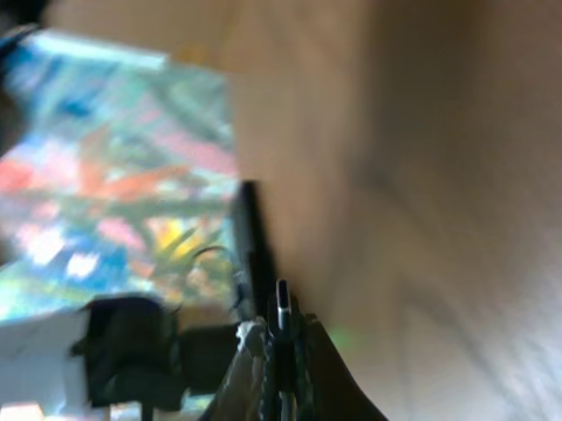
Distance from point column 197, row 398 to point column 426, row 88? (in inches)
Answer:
Taking depth into account, point column 426, row 88 and point column 197, row 398 are 11.2 in apart.
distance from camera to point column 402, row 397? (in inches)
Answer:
The estimated depth of point column 402, row 397 from the camera is 8.2 in.
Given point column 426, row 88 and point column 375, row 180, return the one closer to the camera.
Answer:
Between point column 375, row 180 and point column 426, row 88, the nearer to the camera turns out to be point column 426, row 88.
